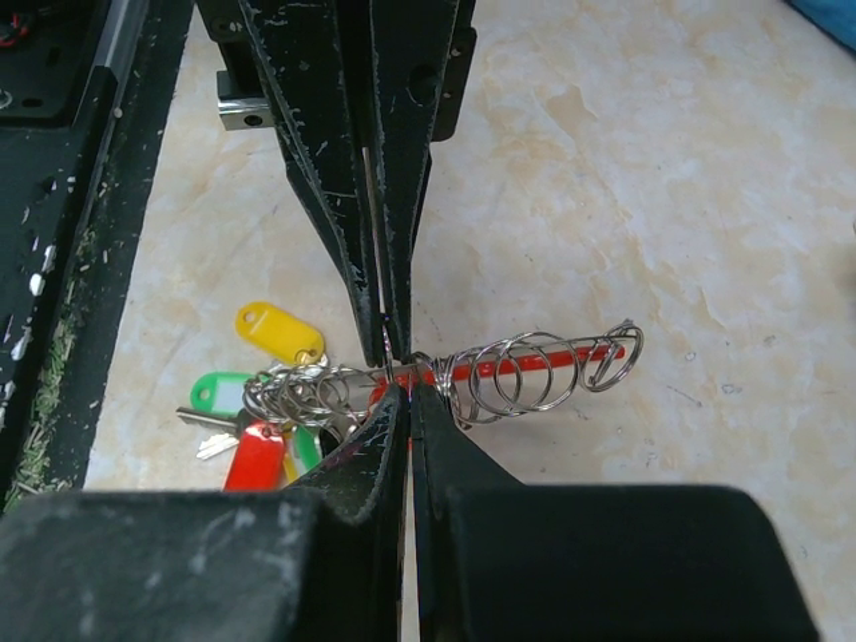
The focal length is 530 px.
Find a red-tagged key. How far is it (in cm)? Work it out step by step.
Pixel: (257, 464)
Edge pixels: (235, 453), (280, 465)
Size in pixels = √((280 − 235)² + (465 − 453)²) = 47 px
Physical size ≈ 2.1 cm
Distance from the camera = focal length × physical size / size in pixels = 530 × 2.1 / 47 = 23.7 cm
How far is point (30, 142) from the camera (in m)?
0.292
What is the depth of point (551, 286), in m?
0.279
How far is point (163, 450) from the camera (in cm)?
24.0
